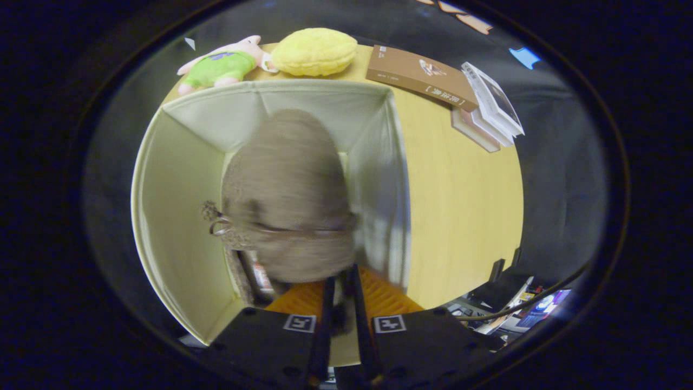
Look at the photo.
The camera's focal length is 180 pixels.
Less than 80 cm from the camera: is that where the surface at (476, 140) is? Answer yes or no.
Yes.
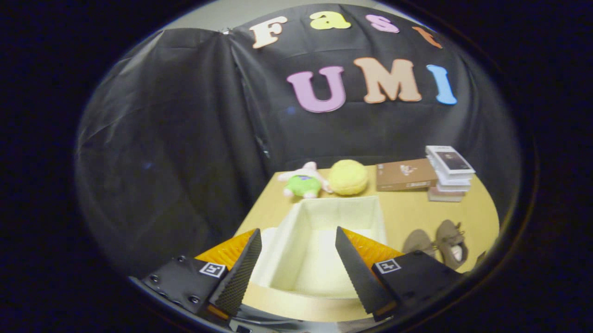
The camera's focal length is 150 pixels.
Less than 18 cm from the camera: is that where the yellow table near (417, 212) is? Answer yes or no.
No.
